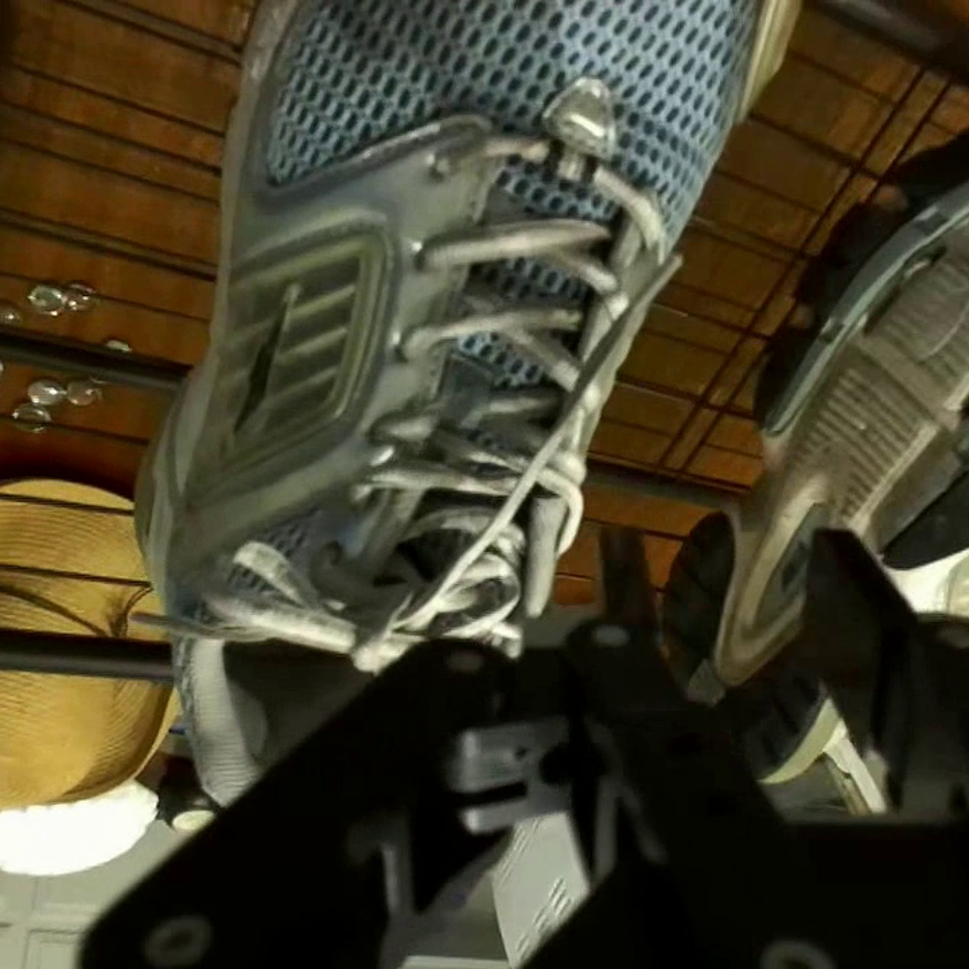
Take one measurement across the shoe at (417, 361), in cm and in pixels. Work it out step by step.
Physical size ~ 8.9 cm
Endpoints: (219, 277), (590, 435)
Size in the image = sqrt((590 - 219)**2 + (435 - 277)**2) = 403 px
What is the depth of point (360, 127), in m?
0.192
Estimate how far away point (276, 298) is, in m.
0.208
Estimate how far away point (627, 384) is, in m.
0.689
